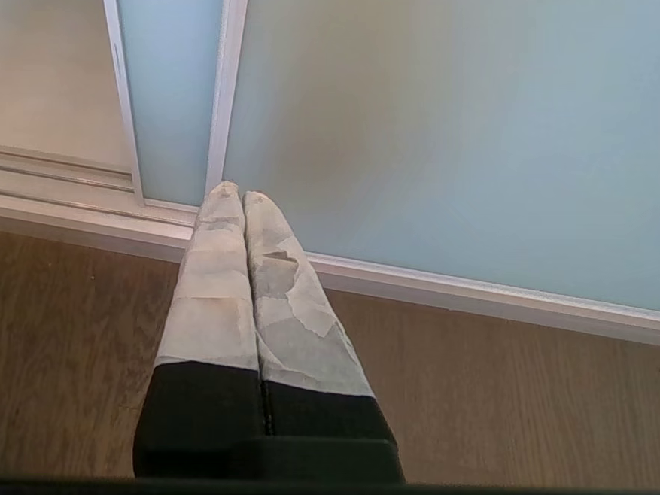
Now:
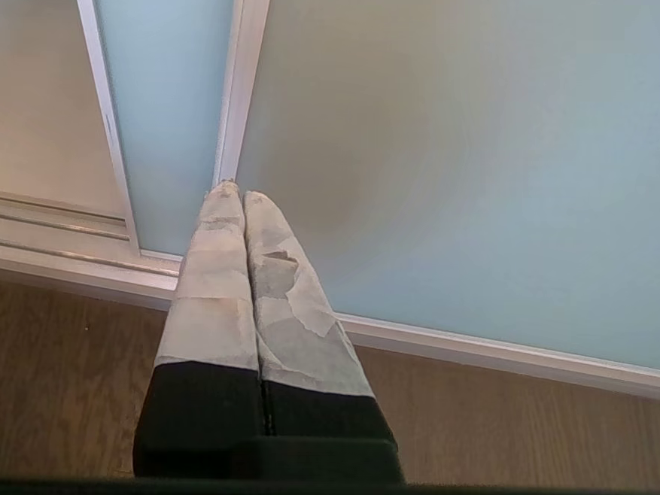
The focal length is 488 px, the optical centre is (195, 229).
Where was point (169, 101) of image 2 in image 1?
[175, 27]
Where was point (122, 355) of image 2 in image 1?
[127, 301]
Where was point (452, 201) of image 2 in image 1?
[433, 118]
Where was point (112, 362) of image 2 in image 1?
[118, 307]
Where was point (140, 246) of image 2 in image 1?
[144, 196]
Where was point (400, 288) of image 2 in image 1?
[389, 222]
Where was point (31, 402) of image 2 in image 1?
[41, 343]
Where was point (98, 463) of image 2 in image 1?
[104, 398]
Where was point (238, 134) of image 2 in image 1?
[237, 48]
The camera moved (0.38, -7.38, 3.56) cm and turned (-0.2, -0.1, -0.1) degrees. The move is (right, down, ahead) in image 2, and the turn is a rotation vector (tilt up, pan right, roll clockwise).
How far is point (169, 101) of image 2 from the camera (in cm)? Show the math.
Same point in image 1: (175, 27)
Lens distortion: small
Without the rotation = (175, 27) rotated by (0.2, 0.1, 0.1) degrees = (176, 25)
Parallax in y = 25 − 101 = -76 px
Pixels from centre = 25 − 229 = -204 px
Depth = (focal length × move down − pixels from centre × move ahead) / parallax = (488 × (-7.38) − (-204) × 3.56) / (-76) = (-3601.44 − (-726.24)) / (-76) = -2875.2 / (-76) = 37.8 cm
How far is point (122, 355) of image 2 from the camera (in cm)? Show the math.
Same point in image 1: (127, 301)
Lens distortion: small
Without the rotation = (127, 301) rotated by (0.2, 0.1, 0.1) degrees = (128, 299)
Parallax in y = 299 − 355 = -56 px
Pixels from centre = 299 − 229 = 70 px
Depth = (focal length × move down − pixels from centre × move ahead) / parallax = (488 × (-7.38) − 70 × 3.56) / (-56) = (-3601.44 − 249.2) / (-56) = -3850.64 / (-56) = 68.8 cm
